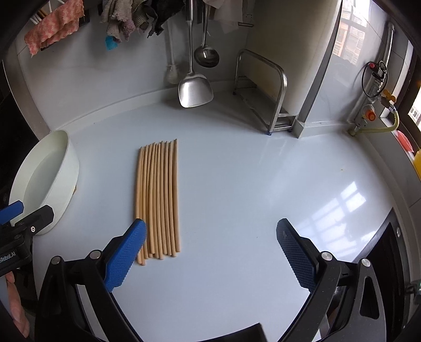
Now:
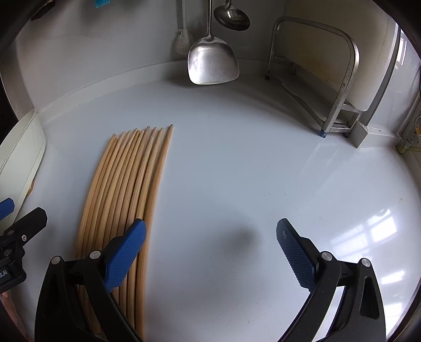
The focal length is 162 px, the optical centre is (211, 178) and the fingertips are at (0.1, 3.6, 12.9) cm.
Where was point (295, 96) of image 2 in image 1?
[251, 109]
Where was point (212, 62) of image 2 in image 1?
[195, 91]
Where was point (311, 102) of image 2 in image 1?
[262, 111]
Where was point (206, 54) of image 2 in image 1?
[190, 85]
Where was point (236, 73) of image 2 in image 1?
[211, 97]
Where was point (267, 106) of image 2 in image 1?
[232, 119]
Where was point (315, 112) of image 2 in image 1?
[263, 119]
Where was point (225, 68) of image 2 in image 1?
[204, 94]
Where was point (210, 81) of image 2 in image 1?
[194, 104]
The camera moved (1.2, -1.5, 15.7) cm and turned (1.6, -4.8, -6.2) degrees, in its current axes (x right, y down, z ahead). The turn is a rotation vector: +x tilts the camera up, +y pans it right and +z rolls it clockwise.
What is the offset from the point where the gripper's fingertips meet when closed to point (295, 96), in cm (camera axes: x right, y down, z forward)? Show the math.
In image 1: (251, 109)
Lens distortion: too large to triangulate
Depth ≈ 22.9 cm
Right of the camera ≈ 14.8 cm
Down from the camera ≈ -14.4 cm
Offset = (right, down, depth) - fingertips = (14.8, -14.4, 22.9) - (0.1, 3.6, 12.9) = (14.7, -18.0, 10.0) cm
Between the fingers? no
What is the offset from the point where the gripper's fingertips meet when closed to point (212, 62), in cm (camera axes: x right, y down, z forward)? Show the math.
In image 1: (195, 91)
Lens distortion: too large to triangulate
Depth ≈ 23.1 cm
Right of the camera ≈ 0.3 cm
Down from the camera ≈ -20.4 cm
Offset = (right, down, depth) - fingertips = (0.3, -20.4, 23.1) - (0.1, 3.6, 12.9) = (0.2, -24.0, 10.2) cm
Between the fingers? no
